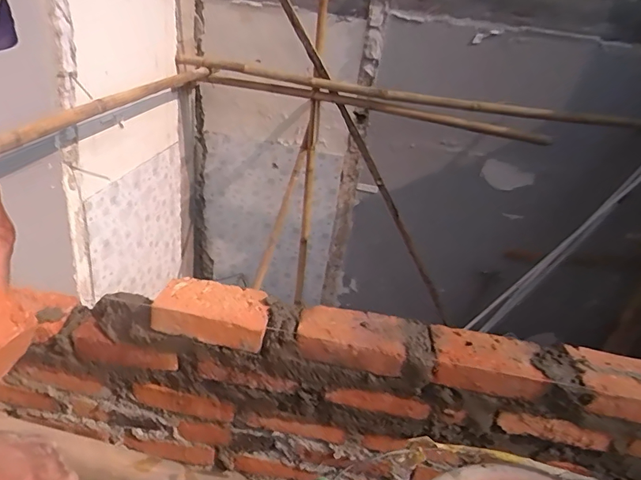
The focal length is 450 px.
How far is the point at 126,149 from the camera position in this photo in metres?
2.29

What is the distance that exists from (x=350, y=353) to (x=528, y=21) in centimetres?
199.3

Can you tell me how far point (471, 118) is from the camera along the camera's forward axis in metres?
2.38

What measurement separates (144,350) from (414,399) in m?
0.38

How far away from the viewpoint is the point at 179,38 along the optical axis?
8.211 feet

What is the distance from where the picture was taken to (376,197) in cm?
291.2

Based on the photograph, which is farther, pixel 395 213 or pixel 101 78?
pixel 395 213

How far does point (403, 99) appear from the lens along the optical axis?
2470 mm

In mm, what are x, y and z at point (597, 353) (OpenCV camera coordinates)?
(388, 159, 631)

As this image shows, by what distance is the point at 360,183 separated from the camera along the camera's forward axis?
2.94m

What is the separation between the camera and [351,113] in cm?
268.3

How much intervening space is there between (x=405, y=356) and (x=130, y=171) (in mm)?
2147

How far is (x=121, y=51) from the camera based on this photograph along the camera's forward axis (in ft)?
6.71

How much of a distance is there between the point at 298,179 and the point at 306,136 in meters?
0.28

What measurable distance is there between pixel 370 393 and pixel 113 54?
1.98 meters

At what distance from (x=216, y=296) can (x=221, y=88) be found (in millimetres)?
2354

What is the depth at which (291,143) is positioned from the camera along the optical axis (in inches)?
113.22

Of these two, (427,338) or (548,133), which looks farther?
(548,133)

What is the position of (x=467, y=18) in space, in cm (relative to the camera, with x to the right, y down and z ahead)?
(67.3, -101.5, 206.5)

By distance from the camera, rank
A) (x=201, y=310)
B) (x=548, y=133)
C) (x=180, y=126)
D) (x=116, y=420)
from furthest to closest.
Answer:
(x=180, y=126)
(x=548, y=133)
(x=116, y=420)
(x=201, y=310)

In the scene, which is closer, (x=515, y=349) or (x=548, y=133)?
(x=515, y=349)

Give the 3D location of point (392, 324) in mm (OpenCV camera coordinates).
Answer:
(101, 120, 634)

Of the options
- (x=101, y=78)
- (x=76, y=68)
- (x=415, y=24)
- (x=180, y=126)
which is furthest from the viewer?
(x=180, y=126)
